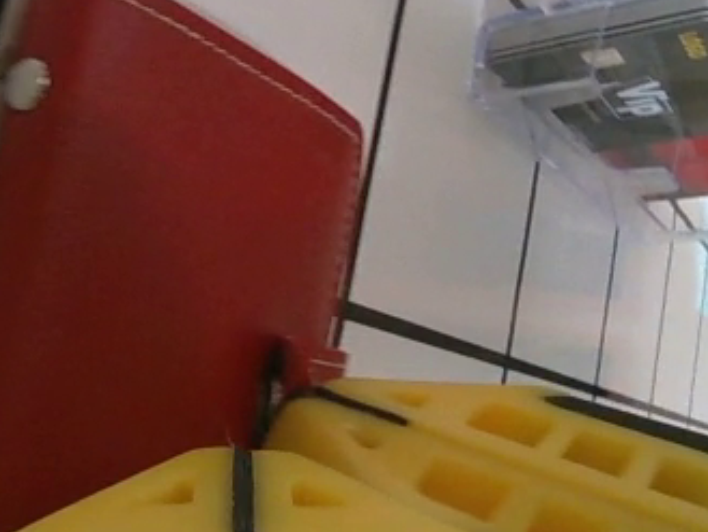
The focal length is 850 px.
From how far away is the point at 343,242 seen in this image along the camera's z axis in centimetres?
15.5

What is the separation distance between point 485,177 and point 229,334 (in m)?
0.13

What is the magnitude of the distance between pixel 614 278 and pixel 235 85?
271 millimetres

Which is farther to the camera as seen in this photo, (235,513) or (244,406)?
(244,406)

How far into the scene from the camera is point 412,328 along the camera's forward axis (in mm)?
212

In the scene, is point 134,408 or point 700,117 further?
point 700,117

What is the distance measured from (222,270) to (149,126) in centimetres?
2.6

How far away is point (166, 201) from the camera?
0.11m

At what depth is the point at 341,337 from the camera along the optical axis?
0.18 metres

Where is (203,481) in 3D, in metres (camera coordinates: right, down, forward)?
(-0.015, 0.021, 0.084)

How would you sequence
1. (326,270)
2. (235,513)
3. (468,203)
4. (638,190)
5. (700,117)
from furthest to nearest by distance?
(638,190), (700,117), (468,203), (326,270), (235,513)

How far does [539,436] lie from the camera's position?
12.7cm

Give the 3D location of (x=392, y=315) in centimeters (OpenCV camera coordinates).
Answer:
(0.8, 1.1, 20.3)

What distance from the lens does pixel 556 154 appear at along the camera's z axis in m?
0.28

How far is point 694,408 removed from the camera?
53.7 centimetres

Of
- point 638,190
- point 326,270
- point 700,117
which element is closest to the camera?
point 326,270

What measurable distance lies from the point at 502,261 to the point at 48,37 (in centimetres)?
18.1

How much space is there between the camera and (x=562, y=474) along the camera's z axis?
0.375 feet

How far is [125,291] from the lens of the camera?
109mm

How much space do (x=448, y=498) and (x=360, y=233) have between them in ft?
0.27

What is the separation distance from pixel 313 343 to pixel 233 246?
0.03m

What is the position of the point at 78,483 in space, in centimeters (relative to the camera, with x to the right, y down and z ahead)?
(-3.4, 2.7, 10.6)
